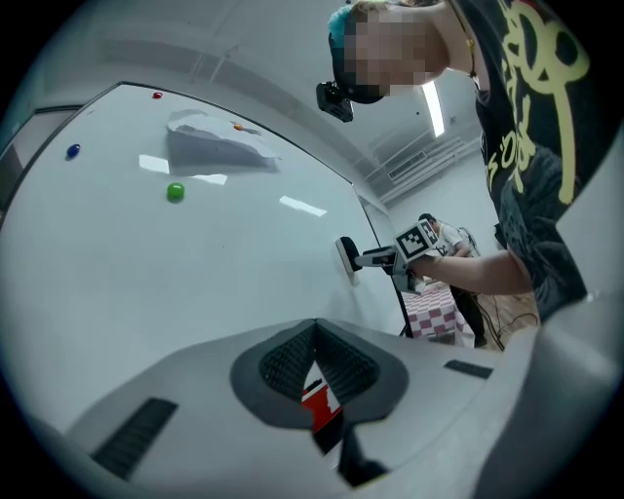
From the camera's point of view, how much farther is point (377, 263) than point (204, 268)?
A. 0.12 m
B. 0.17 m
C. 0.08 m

B

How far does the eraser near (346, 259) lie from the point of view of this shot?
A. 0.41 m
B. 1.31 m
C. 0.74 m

A

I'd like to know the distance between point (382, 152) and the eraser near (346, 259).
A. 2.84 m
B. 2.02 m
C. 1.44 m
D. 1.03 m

A

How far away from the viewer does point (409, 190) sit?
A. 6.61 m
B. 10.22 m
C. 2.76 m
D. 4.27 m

C

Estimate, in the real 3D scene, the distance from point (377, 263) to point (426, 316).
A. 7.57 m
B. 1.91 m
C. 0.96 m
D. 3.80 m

C

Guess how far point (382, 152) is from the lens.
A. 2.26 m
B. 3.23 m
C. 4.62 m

A

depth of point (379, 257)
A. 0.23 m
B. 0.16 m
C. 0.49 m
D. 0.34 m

D

